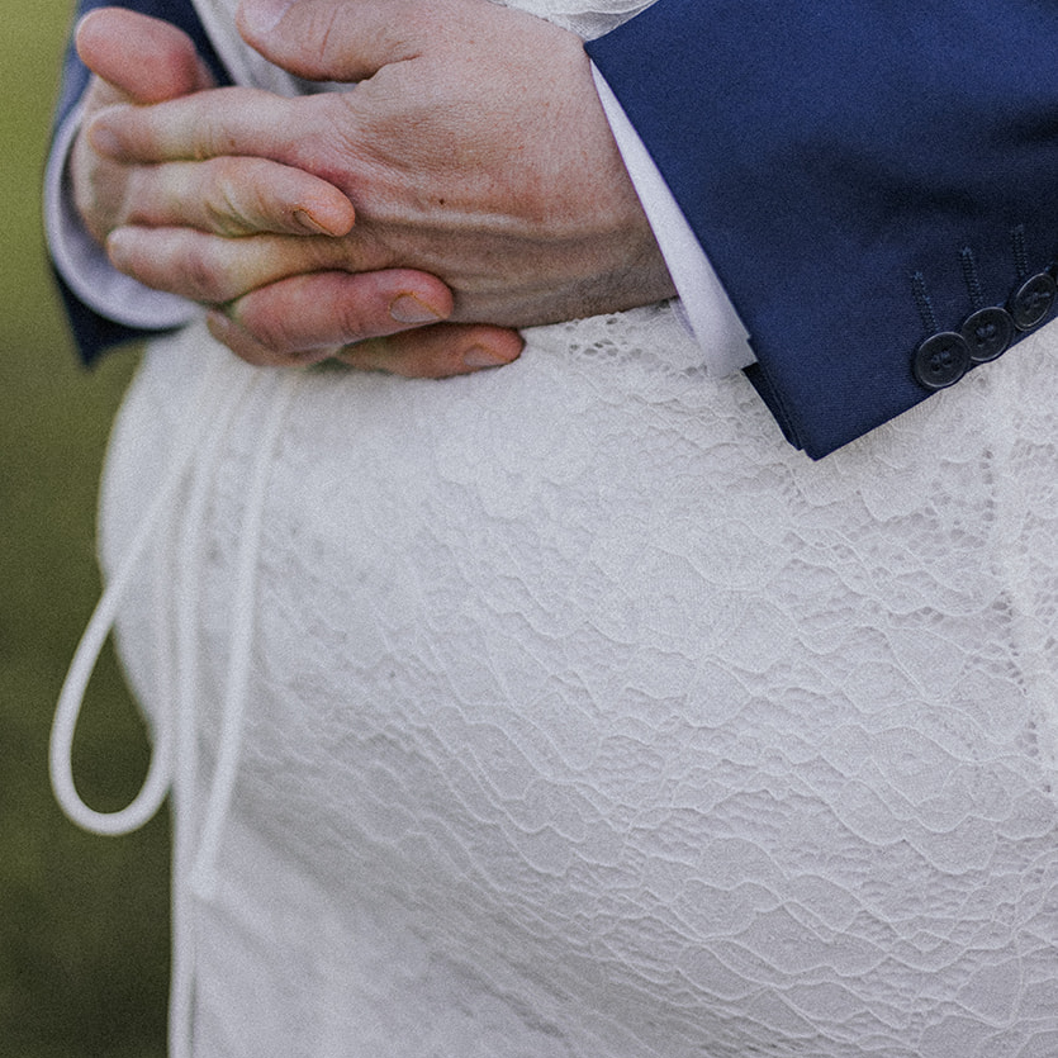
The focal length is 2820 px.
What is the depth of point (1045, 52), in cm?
81.2
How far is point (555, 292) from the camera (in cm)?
87.4
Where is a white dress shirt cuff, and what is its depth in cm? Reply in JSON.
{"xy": [679, 250], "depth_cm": 83.8}
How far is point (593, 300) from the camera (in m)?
0.873
